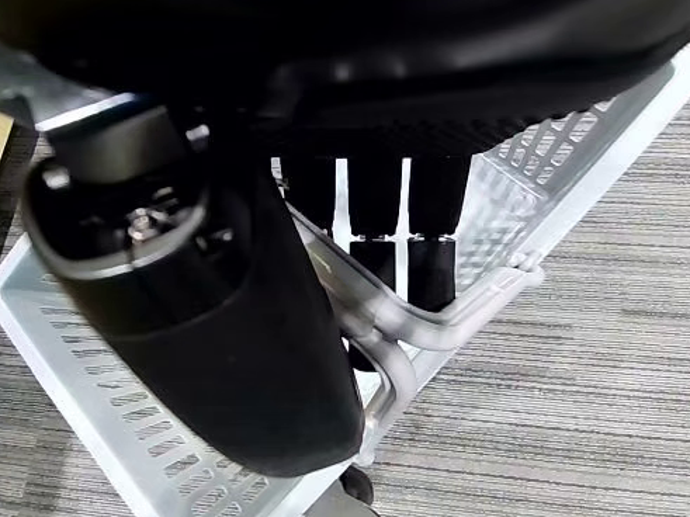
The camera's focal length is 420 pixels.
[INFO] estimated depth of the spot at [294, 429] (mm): 67
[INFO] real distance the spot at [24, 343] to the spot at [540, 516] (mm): 574
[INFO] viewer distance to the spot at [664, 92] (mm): 221
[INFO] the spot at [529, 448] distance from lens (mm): 531
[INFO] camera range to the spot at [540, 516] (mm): 504
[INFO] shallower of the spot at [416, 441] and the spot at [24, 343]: spot at [24, 343]
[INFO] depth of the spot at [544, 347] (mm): 571
